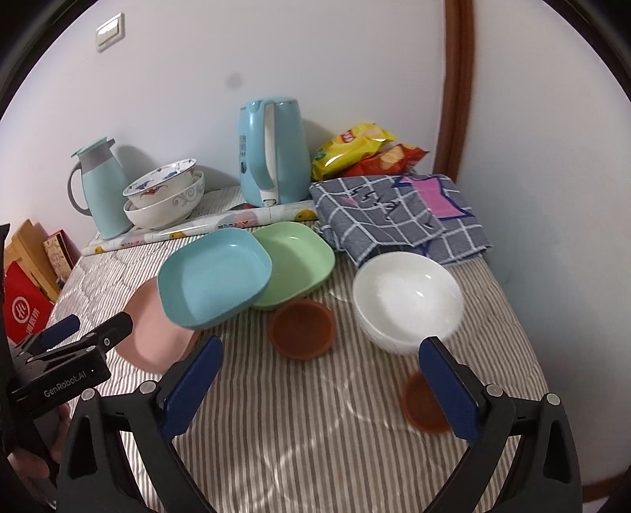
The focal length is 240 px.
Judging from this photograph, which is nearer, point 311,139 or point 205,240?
point 205,240

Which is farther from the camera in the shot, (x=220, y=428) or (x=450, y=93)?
(x=450, y=93)

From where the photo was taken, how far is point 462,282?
315 millimetres

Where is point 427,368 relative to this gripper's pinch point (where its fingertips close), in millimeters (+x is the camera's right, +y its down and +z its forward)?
(48, 10, -32)

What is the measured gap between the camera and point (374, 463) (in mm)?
169

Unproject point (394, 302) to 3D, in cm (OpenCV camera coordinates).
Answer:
(8.7, 3.9, 27.1)

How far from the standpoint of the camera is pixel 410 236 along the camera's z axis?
1.113ft

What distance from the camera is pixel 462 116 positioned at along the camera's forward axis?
425 mm

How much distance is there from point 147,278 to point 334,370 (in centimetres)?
33.9

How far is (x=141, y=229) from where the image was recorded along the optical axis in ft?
1.409

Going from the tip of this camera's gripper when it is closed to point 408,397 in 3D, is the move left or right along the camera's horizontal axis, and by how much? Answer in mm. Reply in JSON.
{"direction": "right", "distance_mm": 82}

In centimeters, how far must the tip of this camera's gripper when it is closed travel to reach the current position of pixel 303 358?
10.5

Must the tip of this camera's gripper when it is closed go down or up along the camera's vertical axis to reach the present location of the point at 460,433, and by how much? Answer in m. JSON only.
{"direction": "down", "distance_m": 0.024}

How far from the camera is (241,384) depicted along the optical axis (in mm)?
228

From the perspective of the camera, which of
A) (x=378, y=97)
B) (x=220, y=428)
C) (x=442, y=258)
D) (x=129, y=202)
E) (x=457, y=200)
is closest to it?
(x=220, y=428)

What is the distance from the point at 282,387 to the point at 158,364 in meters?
0.162

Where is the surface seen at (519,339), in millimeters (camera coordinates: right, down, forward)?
(274, 98, 240)

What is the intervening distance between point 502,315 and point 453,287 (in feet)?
0.403

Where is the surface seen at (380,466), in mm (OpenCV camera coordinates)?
(56, 183, 165)

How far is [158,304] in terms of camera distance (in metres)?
0.295

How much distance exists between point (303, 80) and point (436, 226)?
1.316ft

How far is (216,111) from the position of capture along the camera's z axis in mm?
418

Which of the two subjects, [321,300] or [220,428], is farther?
[321,300]

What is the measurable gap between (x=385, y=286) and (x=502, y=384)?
0.646ft

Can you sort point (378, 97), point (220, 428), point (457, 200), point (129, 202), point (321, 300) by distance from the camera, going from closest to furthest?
point (220, 428) → point (321, 300) → point (457, 200) → point (129, 202) → point (378, 97)

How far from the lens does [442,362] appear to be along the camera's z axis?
3.38 inches

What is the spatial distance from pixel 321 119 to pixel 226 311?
46.0cm
